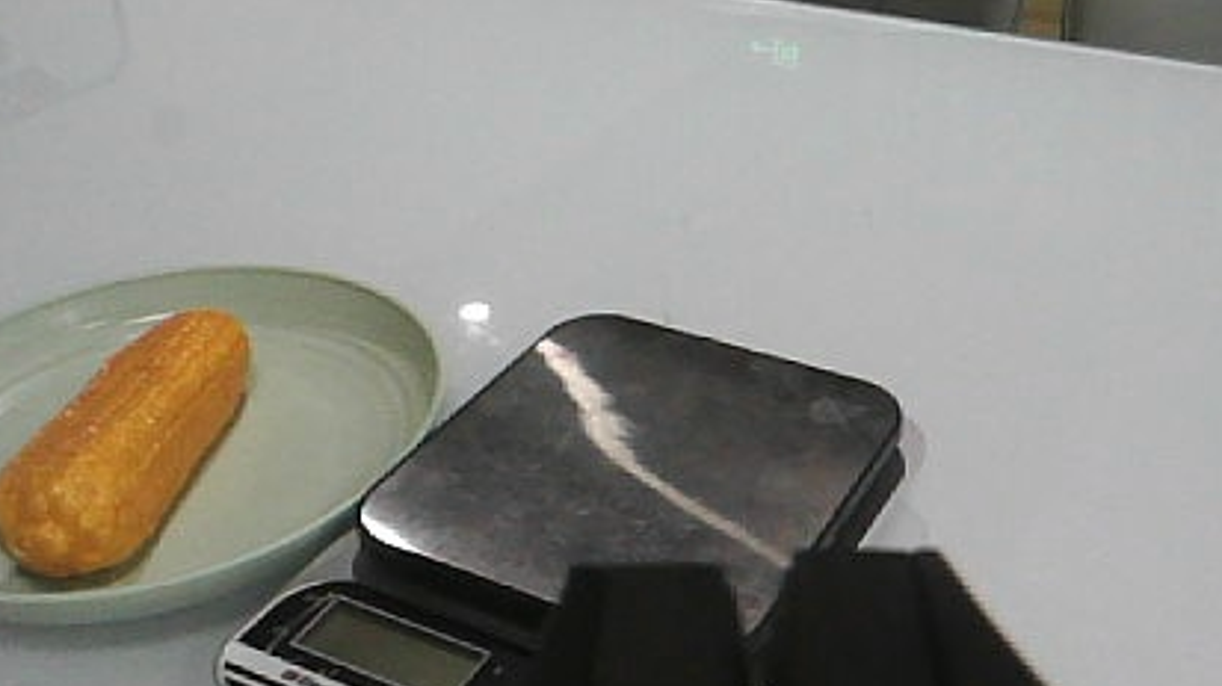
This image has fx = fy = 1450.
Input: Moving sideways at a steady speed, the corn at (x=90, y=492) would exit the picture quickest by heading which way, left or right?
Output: left
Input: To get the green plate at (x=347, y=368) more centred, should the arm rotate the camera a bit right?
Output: no
